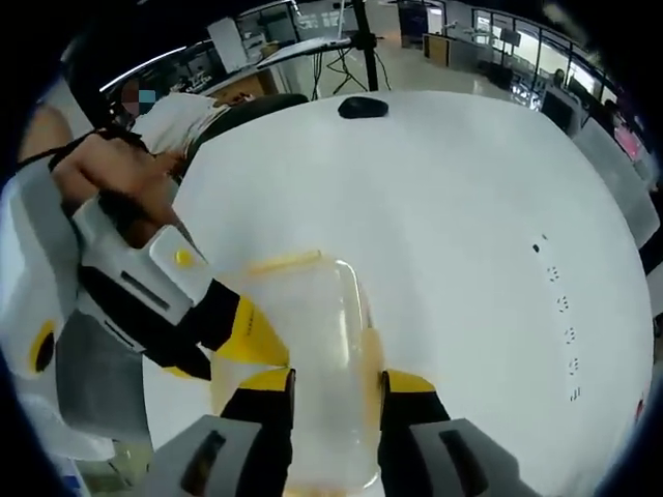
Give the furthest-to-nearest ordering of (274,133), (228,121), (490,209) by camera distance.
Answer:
(228,121)
(274,133)
(490,209)

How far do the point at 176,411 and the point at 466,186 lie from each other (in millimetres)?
503

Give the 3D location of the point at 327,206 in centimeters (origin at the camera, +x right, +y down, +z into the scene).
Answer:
(-0.6, -7.3, 27.1)

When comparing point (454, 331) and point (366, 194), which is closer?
point (454, 331)

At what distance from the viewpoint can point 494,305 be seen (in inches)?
7.09

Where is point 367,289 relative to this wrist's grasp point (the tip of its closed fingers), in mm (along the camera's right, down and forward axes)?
(23, -30, 89)

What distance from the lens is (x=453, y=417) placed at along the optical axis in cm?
14.3

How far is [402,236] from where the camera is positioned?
23.4 centimetres

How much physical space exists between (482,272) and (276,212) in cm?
26.7

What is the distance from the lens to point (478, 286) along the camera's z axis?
19.3cm

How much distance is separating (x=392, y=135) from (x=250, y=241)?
0.959 ft

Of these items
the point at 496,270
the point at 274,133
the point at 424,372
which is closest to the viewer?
the point at 424,372

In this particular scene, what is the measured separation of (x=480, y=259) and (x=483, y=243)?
23mm

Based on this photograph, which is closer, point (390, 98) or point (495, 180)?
point (495, 180)

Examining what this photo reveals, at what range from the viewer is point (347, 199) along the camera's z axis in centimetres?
27.1

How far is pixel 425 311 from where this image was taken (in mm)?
195

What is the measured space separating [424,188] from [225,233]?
0.932 ft

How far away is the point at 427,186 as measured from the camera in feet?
0.85

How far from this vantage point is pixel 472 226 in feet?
0.73

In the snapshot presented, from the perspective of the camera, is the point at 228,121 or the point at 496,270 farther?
the point at 228,121

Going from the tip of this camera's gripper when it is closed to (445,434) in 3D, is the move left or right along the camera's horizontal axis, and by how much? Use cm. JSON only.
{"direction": "right", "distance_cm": 2.1}

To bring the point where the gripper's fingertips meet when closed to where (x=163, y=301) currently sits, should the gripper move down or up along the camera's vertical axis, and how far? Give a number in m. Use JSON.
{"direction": "up", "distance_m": 0.040}

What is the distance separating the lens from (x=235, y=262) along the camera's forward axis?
261mm

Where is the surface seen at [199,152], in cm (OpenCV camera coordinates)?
(-36.0, -30.1, 45.2)

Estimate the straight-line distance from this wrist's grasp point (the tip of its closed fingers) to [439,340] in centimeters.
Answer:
10.6

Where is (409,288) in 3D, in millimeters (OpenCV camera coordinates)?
(77, 25, 208)

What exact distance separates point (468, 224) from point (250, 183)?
330mm
